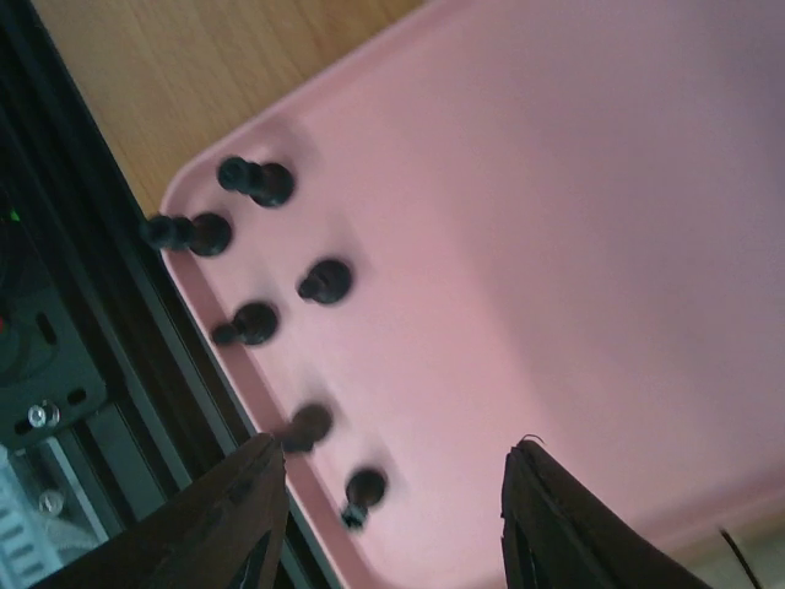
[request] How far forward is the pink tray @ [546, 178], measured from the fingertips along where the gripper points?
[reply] Only counting the approach direction, the pink tray is forward of the fingertip plane by 116 millimetres.
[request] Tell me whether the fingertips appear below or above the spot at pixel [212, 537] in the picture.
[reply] The fingertips appear above the spot at pixel [212, 537] in the picture.
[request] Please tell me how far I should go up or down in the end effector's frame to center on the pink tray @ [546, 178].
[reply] In the gripper frame, the vertical correction needed to align with the pink tray @ [546, 178] is 32 millimetres up.
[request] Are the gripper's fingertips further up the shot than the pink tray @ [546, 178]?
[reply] No.
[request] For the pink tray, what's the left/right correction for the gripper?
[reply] The horizontal offset in the image from the tool tip to the pink tray is 56 millimetres right.
